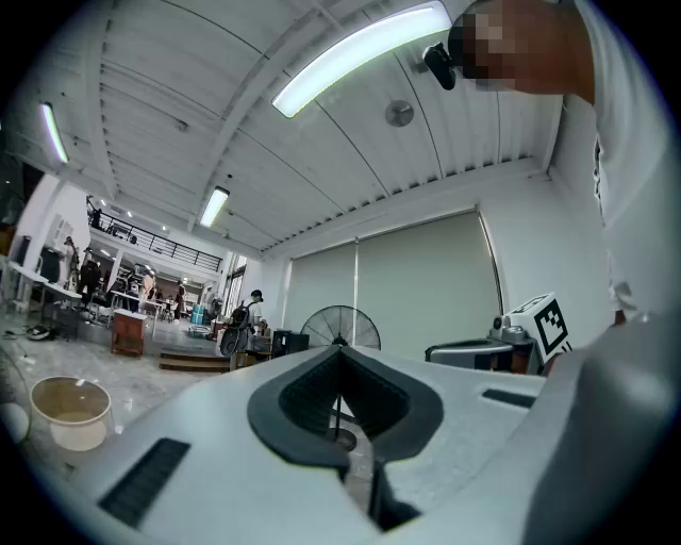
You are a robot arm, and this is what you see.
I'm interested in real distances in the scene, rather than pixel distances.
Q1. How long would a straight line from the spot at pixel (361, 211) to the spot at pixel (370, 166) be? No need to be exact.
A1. about 77 centimeters

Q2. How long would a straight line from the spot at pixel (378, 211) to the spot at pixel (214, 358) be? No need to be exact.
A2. about 425 centimeters

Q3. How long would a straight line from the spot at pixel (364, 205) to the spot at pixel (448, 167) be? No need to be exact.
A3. about 126 centimeters

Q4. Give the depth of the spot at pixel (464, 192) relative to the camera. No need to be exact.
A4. about 151 centimeters

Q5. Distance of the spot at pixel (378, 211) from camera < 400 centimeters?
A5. yes

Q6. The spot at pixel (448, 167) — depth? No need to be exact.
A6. about 150 centimeters

